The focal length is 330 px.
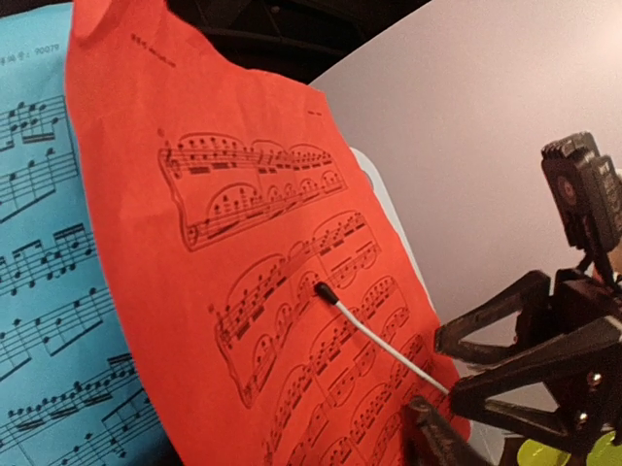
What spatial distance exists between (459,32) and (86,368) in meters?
0.639

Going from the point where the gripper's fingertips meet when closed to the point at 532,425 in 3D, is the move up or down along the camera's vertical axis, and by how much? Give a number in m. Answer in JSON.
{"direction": "down", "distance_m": 0.028}

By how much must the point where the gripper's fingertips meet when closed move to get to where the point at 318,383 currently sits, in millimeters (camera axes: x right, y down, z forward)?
(-2, 9, 41)

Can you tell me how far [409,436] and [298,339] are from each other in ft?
0.339

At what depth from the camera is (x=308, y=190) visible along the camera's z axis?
174mm

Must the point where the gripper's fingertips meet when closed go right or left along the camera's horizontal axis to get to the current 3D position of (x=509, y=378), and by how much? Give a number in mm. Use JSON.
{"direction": "right", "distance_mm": 75}

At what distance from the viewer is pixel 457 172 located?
565 millimetres

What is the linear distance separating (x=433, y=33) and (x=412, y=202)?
0.337 meters

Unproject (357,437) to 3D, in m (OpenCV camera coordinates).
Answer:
(0.018, 0.095, 0.140)

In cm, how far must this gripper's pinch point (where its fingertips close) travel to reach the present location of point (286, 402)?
2.7

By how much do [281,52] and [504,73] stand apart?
2.821 m

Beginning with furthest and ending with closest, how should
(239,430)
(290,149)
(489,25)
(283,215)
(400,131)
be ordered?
(400,131)
(489,25)
(290,149)
(283,215)
(239,430)

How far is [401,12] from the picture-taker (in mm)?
2896

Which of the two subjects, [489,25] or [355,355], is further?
[489,25]

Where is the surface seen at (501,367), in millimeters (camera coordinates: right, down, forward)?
(76, 52, 116)

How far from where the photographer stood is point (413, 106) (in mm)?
567

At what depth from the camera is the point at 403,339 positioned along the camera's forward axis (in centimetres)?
19.0

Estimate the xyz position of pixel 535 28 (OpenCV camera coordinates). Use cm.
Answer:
(35.3, -35.1, 37.6)

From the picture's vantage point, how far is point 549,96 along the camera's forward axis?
1.346 ft

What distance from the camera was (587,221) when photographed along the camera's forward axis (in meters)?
0.119

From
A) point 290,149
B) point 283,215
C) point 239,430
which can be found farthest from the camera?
point 290,149

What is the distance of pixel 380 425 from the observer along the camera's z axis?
6.05 inches

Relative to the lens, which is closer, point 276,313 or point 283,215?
point 276,313

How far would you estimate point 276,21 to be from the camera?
2526 mm

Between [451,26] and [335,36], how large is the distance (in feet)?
10.659

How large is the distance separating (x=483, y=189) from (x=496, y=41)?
0.271 metres

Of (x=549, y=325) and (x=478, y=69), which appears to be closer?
(x=549, y=325)
